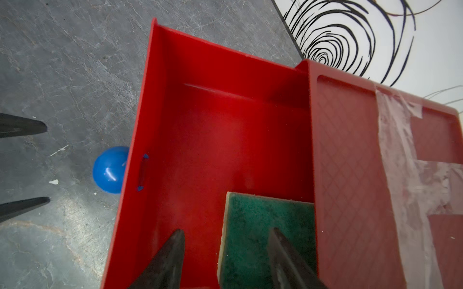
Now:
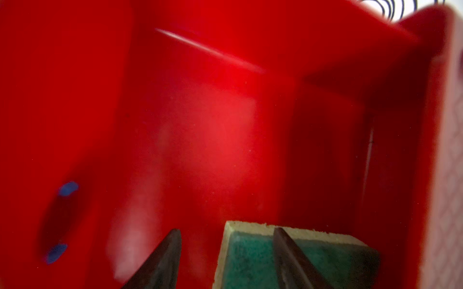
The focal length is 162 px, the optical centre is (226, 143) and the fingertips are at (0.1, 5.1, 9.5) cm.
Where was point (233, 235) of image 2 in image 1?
[231, 194]
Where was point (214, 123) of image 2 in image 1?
[216, 132]
